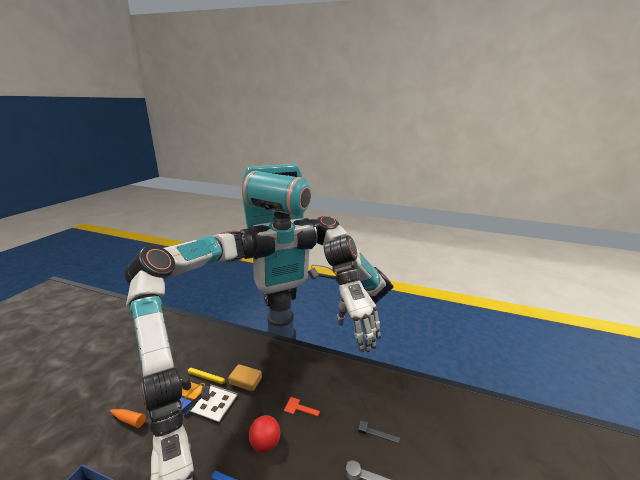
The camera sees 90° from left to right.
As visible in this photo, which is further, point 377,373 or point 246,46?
point 246,46

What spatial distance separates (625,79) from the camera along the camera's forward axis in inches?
158.39

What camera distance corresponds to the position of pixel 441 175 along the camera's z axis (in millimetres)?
5156

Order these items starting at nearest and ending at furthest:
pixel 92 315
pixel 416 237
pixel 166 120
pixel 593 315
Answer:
pixel 92 315, pixel 593 315, pixel 416 237, pixel 166 120

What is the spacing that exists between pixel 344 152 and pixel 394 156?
2.816ft

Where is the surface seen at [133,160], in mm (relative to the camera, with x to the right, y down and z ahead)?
(-3749, -1598, 6394)

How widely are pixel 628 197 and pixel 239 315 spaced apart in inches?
215.08

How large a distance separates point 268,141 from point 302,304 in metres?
4.016

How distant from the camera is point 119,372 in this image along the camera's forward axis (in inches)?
39.02

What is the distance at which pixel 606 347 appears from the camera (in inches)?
93.84

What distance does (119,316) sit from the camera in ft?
4.072

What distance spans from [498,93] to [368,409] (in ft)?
16.489

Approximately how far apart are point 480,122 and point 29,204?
6.881m

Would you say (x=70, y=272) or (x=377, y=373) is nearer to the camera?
(x=377, y=373)

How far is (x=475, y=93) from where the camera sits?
459.2 centimetres

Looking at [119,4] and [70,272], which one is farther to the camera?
[119,4]

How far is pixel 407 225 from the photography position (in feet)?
15.277

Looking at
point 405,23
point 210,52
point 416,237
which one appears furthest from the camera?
point 210,52

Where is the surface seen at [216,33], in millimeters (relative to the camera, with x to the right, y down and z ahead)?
(-1782, -3556, 5476)

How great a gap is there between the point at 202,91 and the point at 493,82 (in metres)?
4.912

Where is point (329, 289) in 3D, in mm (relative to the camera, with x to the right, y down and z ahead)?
(90, 470, 3022)

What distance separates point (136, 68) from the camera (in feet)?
20.211

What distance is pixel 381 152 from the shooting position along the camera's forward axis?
5.326m
